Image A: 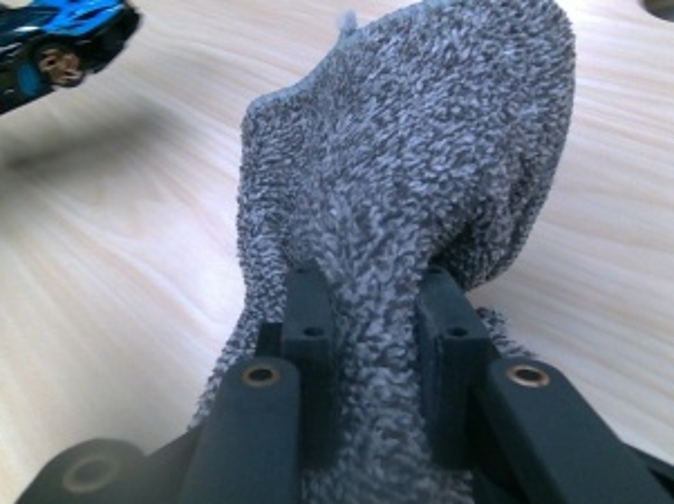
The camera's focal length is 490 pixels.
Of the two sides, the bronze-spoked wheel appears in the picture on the left.
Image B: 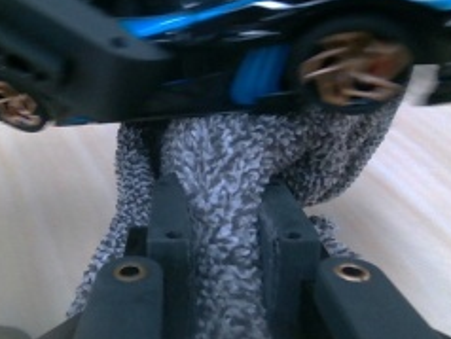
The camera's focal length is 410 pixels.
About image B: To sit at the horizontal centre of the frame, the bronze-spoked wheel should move left.
